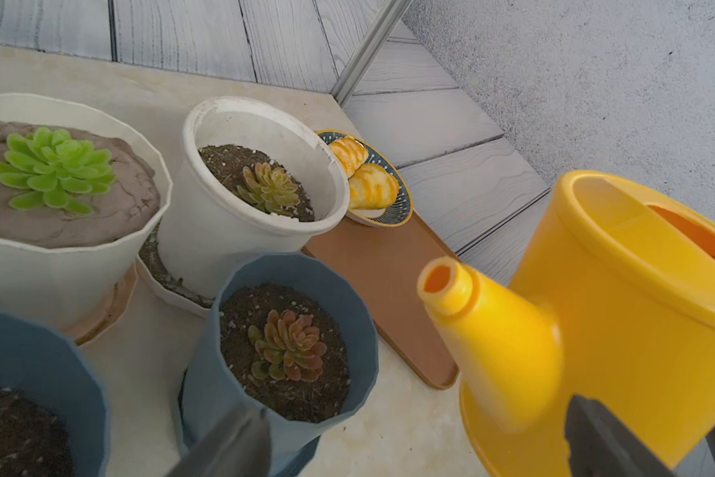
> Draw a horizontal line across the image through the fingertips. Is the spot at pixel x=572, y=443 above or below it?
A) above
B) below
B
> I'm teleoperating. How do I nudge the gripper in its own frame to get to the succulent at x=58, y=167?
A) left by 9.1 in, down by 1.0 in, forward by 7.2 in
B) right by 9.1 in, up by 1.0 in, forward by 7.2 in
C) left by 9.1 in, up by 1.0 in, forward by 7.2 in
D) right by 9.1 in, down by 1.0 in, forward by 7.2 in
A
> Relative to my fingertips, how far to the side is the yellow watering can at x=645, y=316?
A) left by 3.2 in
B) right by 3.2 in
B
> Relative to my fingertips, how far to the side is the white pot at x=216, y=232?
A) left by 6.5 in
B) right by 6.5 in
A
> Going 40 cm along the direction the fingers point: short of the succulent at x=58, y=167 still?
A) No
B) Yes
A
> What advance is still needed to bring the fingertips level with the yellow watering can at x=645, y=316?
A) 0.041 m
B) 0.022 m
A
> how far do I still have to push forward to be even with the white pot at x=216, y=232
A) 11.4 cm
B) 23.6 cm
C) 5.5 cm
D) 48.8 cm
B
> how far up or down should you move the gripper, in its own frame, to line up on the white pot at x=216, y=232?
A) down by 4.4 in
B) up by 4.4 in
A
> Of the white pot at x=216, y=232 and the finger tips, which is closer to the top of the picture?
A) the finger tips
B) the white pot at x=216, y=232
B
